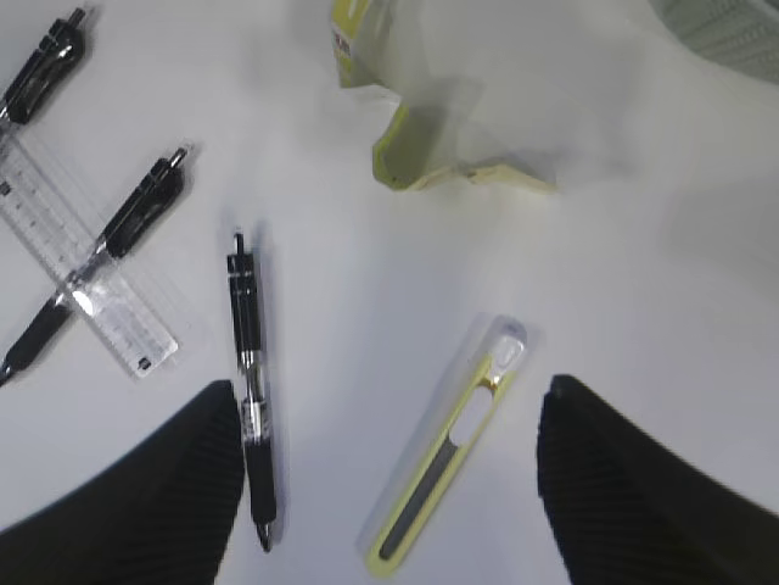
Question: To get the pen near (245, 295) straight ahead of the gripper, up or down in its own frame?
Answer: In the tool frame, pointing straight at the pen near (245, 295) requires the gripper to move down.

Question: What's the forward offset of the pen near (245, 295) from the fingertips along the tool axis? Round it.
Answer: 13 centimetres.

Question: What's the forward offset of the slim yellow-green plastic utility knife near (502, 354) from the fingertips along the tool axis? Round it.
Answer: 11 centimetres.

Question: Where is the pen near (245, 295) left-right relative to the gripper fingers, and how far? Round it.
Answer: 6 centimetres to the left or so.

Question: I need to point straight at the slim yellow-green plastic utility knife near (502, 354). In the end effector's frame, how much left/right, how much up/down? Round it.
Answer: Move the gripper 5 centimetres to the right and 6 centimetres down.

